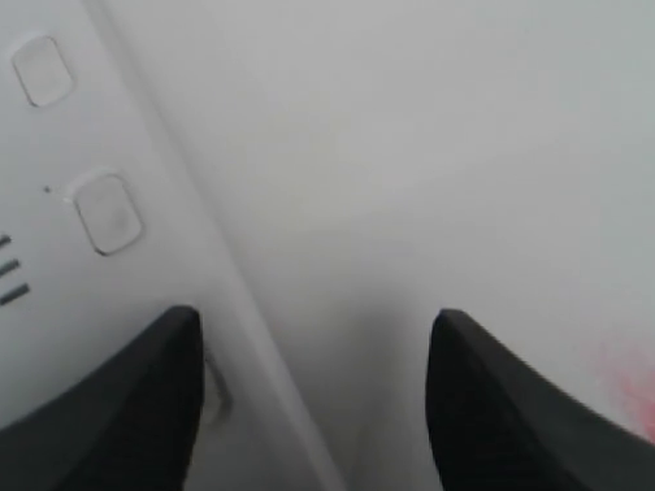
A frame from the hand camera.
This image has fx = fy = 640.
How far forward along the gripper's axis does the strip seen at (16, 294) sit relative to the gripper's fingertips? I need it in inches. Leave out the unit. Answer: 0.8
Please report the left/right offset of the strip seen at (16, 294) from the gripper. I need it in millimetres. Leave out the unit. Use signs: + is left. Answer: 62
